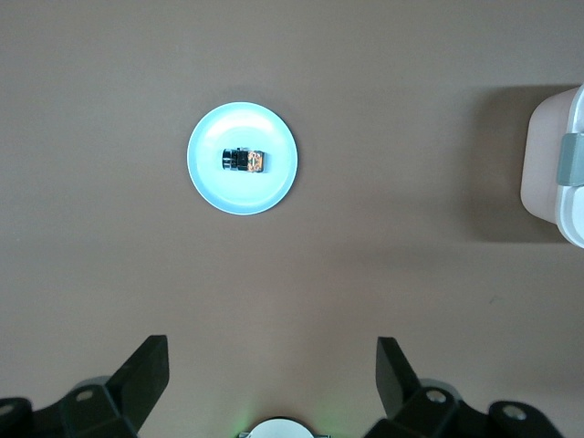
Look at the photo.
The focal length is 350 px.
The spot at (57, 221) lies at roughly 64 centimetres from the camera.
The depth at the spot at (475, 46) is 55 centimetres.
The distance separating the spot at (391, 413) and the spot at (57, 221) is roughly 70 centimetres.
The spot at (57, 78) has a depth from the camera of 59 centimetres.
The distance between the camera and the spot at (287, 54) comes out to 57 centimetres.
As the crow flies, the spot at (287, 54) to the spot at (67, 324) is 65 centimetres.
